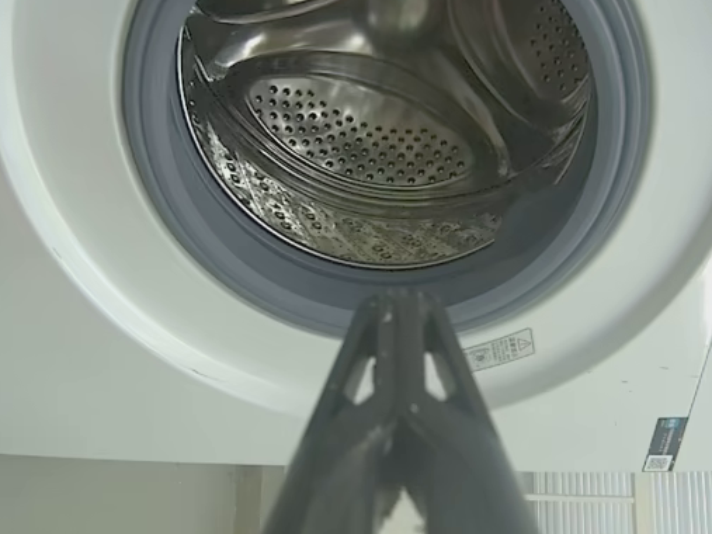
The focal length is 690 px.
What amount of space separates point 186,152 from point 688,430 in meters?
0.46

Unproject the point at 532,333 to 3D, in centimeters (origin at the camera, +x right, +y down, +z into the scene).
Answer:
(13.7, 5.2, 53.6)

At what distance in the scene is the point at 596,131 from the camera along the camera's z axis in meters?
0.45

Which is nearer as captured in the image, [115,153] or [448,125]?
[115,153]

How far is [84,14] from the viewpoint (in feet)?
1.45

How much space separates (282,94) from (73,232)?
38.2 centimetres

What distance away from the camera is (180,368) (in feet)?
1.87

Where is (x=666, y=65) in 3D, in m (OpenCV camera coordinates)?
(0.190, -0.125, 0.413)

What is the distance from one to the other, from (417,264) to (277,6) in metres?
0.39

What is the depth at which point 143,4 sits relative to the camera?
1.411 feet

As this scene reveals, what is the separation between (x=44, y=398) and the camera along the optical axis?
1.995 feet

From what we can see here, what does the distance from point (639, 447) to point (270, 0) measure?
23.86 inches

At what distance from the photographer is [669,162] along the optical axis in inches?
17.50

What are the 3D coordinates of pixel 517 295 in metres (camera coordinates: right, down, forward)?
(0.121, 0.022, 0.519)

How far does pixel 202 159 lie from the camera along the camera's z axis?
519 millimetres

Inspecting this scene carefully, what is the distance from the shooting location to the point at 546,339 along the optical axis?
53.7 cm

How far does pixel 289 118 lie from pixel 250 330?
1.210 feet

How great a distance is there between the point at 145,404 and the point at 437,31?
1.661 feet

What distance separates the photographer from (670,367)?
52.4 cm

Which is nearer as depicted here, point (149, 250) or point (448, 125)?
point (149, 250)
